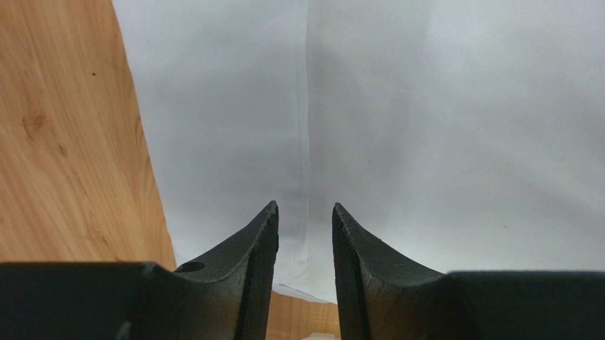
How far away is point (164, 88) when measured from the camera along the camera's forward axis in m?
0.155

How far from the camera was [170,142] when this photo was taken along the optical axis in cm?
17.1

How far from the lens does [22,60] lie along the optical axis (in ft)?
0.534

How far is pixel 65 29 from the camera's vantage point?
0.492ft

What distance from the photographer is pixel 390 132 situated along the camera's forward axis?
146mm

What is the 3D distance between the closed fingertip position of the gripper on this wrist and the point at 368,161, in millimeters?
41

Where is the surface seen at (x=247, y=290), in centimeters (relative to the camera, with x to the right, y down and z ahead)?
(-1.2, 2.5, 6.5)

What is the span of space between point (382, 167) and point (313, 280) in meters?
0.096

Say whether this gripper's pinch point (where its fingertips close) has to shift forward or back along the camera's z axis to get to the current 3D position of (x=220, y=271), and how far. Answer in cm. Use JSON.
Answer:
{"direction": "back", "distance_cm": 7.8}

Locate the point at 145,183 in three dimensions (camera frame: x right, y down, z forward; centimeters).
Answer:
(-10.1, 0.7, 19.1)

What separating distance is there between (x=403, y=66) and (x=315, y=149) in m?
0.056

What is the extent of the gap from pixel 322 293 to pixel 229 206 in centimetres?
8.8

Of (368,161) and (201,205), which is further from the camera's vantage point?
(201,205)

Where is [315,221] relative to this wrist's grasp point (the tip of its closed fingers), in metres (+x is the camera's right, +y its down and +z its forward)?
(0.006, 0.010, 0.032)

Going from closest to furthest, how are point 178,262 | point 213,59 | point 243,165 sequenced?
point 213,59 → point 243,165 → point 178,262

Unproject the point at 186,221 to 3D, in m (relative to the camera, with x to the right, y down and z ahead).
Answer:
(-0.078, 0.032, 0.200)

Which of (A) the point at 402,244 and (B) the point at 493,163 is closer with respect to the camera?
(B) the point at 493,163

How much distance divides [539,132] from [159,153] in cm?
19.3

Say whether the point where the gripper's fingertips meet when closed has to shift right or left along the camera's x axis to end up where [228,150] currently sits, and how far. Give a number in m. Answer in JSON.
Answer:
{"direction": "left", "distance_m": 0.042}

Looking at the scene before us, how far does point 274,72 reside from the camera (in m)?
0.141

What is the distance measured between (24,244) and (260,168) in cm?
22.9

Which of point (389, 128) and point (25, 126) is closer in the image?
point (389, 128)

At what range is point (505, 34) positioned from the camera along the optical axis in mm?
118

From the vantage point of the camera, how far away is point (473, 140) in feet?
0.463

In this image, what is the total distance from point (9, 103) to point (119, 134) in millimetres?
70

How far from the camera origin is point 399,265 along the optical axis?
0.255 ft

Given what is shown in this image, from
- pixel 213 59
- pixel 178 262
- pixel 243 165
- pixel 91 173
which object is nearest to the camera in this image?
pixel 213 59
